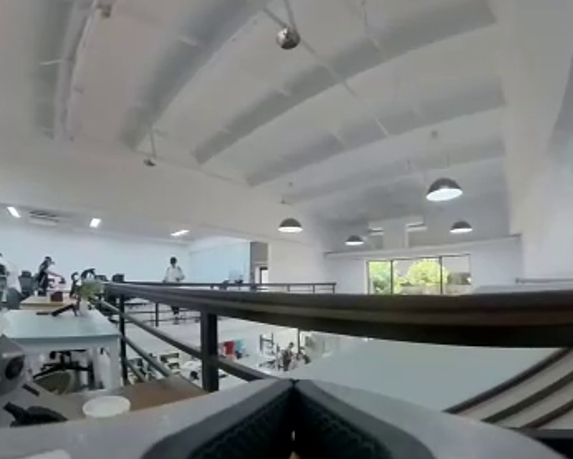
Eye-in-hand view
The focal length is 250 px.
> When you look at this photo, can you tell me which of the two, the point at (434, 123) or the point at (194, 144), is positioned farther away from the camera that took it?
the point at (194, 144)
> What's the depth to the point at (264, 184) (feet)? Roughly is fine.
19 feet
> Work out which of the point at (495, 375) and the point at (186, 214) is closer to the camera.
the point at (495, 375)
